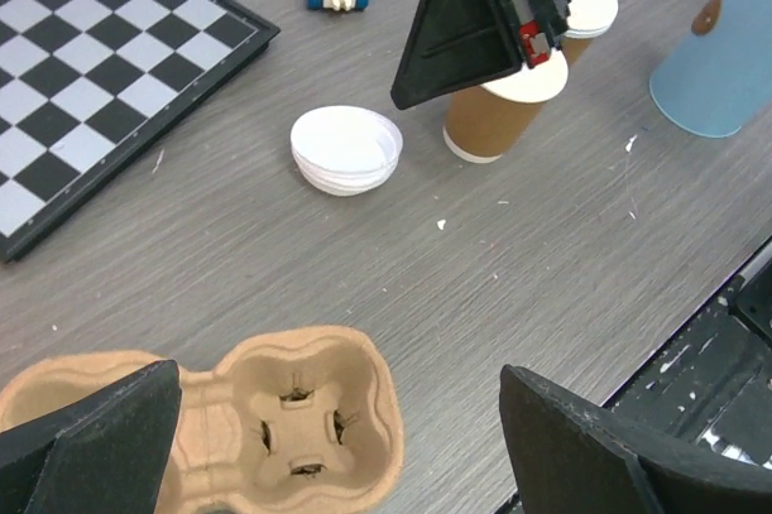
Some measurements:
What's the left-right separation from the fingertips to the tan pulp cup tray located at [368, 461]?

Right 15 millimetres.

Quick check: fingertips to the tan pulp cup tray located at [368, 461], along the approach axis, how far?

51 millimetres.

